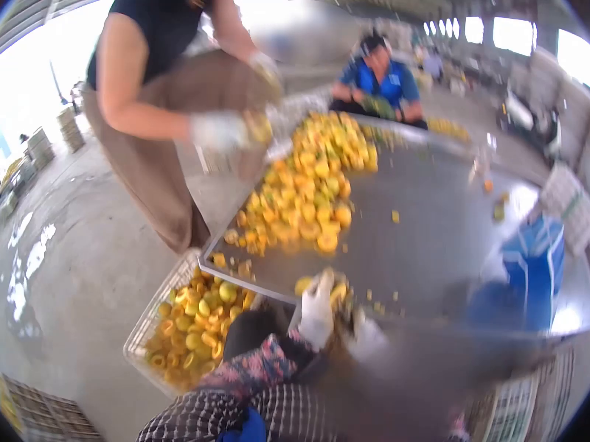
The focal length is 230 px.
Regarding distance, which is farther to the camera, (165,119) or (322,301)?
(165,119)

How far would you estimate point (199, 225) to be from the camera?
0.992 meters

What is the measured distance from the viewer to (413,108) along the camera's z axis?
1193 mm

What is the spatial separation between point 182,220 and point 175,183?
22.6cm

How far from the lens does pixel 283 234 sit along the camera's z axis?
69.1cm

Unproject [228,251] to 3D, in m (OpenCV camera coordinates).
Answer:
(-0.207, 0.095, 0.682)

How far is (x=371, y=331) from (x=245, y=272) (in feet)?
1.257

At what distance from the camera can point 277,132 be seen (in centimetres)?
178.4

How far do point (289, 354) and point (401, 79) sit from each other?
1.590 meters

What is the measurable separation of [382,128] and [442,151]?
1.270 feet

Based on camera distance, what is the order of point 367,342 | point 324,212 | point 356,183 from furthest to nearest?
point 356,183 > point 324,212 > point 367,342

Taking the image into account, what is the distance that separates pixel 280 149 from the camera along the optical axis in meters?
0.870

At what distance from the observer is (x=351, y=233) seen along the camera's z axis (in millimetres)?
696

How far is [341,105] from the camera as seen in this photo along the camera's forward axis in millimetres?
1229

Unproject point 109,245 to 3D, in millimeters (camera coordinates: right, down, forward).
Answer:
(-1256, 173, 1156)

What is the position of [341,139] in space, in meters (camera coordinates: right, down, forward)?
(0.203, -0.354, 0.938)

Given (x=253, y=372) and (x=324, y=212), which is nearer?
(x=253, y=372)

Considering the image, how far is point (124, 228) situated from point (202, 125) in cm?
127.7

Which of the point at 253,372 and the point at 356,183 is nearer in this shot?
the point at 253,372

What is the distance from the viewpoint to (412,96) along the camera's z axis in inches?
46.78

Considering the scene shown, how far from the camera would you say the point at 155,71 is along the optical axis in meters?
0.487

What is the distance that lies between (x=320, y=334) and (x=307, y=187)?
528 mm

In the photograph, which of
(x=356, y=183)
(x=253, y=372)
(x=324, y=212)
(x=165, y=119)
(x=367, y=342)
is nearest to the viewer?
(x=253, y=372)
